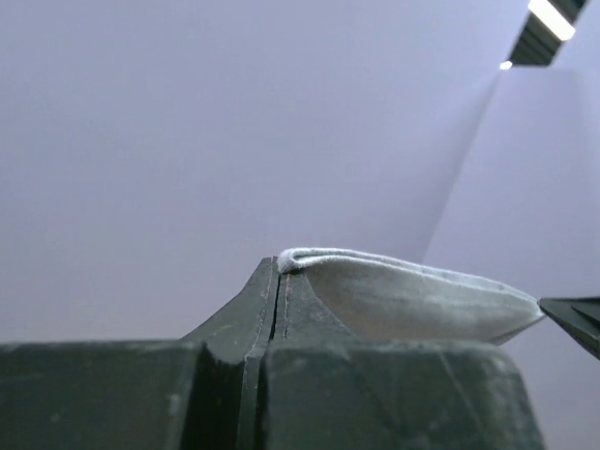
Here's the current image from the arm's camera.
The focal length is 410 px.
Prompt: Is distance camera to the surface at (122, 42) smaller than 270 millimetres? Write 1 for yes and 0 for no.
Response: 0

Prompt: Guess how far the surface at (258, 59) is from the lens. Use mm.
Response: About 660 millimetres.

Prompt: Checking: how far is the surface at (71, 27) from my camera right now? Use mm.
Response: About 521 millimetres.

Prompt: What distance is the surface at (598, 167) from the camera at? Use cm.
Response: About 80.0 centimetres.

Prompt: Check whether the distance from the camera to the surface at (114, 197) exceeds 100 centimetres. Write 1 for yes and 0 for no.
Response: 0

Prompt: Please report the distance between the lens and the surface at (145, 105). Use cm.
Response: About 60.5 centimetres.

